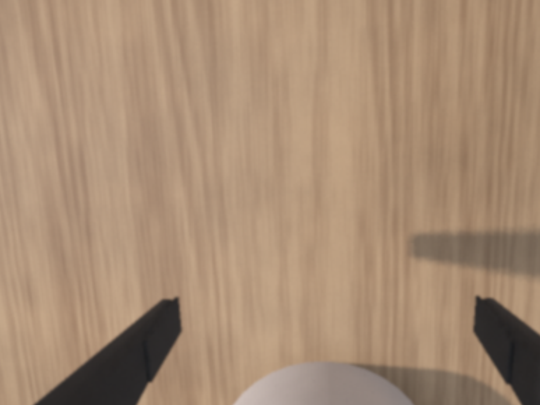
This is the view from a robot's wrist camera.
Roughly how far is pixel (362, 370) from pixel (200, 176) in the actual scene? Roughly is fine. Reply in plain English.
The estimated distance from pixel (200, 176) to pixel (362, 370) is 120 mm.

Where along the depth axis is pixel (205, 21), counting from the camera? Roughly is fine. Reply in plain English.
The distance between the lens and pixel (205, 21) is 206 mm.

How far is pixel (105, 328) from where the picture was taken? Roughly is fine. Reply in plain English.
Judging by eye, pixel (105, 328) is 239 mm from the camera.

